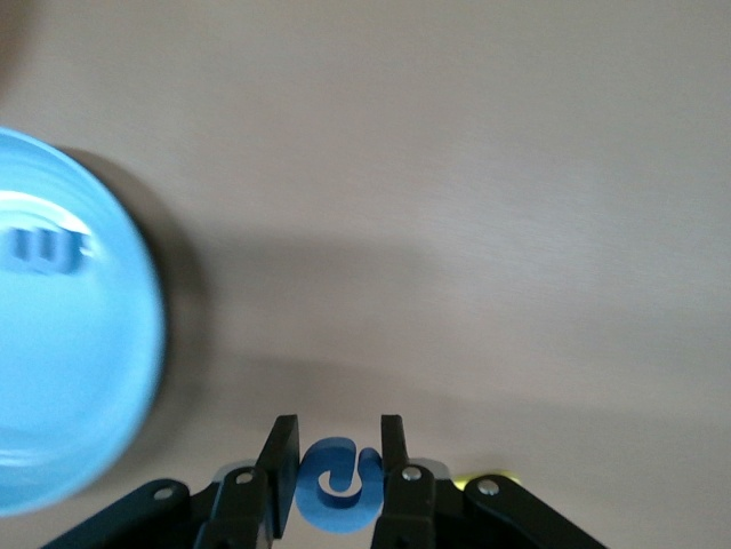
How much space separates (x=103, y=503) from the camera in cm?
24.8

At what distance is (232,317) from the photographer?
9.29 inches

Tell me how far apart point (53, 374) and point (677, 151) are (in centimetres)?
34.6

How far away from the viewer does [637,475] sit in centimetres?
23.2

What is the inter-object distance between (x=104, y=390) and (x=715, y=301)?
0.32 metres

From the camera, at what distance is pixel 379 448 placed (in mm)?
237

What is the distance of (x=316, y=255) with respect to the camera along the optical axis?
0.23 meters

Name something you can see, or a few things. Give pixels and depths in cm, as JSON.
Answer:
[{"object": "small blue curled letter", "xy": [338, 486], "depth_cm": 14.2}]

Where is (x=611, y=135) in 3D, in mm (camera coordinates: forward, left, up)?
(220, -122, 71)

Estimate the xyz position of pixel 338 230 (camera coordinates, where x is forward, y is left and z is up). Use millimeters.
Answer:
(230, 15, 24)

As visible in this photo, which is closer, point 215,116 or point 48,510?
point 215,116

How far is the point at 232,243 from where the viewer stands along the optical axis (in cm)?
23.3

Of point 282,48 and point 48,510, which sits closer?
point 282,48

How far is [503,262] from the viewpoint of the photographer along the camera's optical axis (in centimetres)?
22.7

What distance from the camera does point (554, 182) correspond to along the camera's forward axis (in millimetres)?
223

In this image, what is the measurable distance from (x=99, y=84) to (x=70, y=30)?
1.23 inches

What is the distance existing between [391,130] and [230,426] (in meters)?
0.18
